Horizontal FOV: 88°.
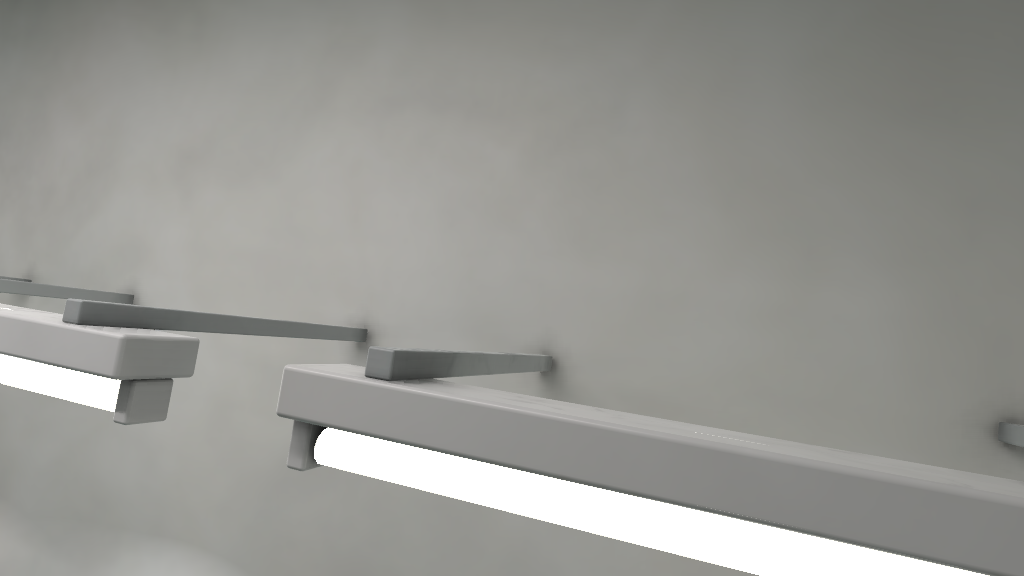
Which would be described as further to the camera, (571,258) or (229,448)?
(229,448)

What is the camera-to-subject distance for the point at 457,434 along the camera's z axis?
309 millimetres

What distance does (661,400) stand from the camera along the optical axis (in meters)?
0.67

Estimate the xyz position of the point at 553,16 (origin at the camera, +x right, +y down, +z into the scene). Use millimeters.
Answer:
(60, -396, 781)

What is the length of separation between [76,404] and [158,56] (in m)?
0.68

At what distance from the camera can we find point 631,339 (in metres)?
0.69

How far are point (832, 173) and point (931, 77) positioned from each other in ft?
0.49

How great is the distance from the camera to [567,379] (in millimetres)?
705

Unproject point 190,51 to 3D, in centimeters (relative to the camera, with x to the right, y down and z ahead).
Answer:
(-60.8, -44.7, 101.2)

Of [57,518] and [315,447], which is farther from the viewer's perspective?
[57,518]

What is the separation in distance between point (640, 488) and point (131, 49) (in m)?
1.28

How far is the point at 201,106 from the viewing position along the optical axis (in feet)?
3.23

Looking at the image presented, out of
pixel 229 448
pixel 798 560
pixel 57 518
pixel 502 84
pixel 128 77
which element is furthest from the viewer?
pixel 128 77

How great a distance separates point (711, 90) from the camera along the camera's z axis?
69.5 centimetres

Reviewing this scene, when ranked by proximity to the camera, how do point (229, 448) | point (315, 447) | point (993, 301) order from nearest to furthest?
point (315, 447), point (993, 301), point (229, 448)

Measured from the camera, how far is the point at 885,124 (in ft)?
2.05

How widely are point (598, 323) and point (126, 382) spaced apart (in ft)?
1.65

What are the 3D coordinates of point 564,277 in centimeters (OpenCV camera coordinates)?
(7.1, -1.4, 72.5)

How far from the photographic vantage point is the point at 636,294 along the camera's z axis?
69.1 cm

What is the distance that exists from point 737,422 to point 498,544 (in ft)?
1.13

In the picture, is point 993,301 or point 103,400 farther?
point 993,301

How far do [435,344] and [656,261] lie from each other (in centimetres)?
32.9

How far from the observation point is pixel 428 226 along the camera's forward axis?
2.629 ft
